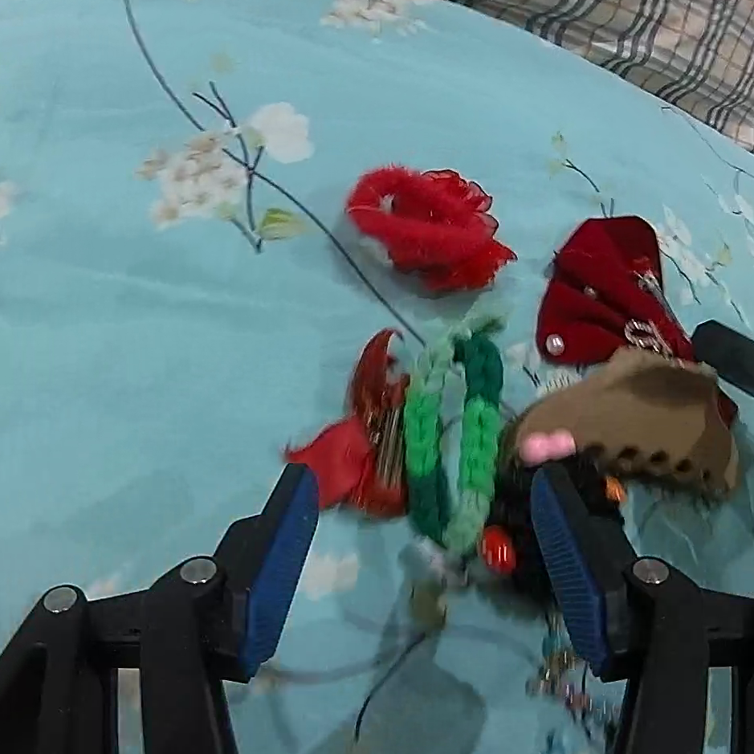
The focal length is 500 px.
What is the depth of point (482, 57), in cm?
25.9
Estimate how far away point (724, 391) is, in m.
0.231
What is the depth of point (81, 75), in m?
0.154
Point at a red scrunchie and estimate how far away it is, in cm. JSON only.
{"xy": [427, 239], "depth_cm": 18.2}
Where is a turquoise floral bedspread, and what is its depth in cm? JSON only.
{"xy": [46, 143], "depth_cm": 14.7}
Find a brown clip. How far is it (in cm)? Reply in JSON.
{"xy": [648, 432], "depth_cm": 17.8}
